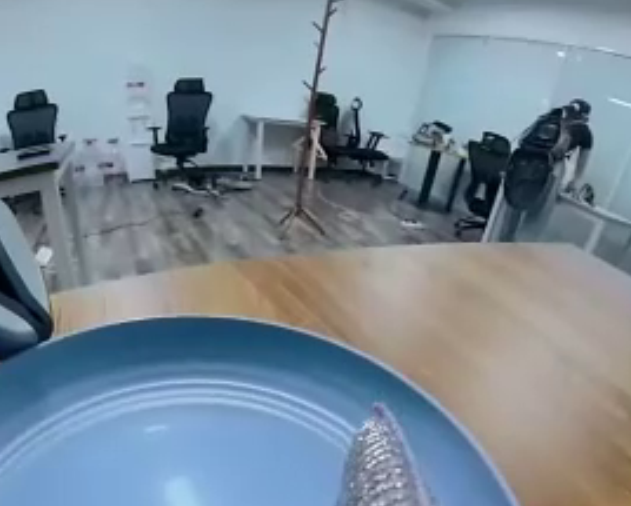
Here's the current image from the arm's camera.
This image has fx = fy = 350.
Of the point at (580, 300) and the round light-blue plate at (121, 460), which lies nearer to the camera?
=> round light-blue plate at (121, 460)
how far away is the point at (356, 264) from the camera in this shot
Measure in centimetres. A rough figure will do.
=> 37
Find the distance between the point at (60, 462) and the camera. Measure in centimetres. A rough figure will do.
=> 13
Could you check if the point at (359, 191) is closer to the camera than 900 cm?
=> yes
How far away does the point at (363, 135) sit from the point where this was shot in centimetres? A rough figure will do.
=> 516
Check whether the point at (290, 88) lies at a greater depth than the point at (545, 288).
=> yes
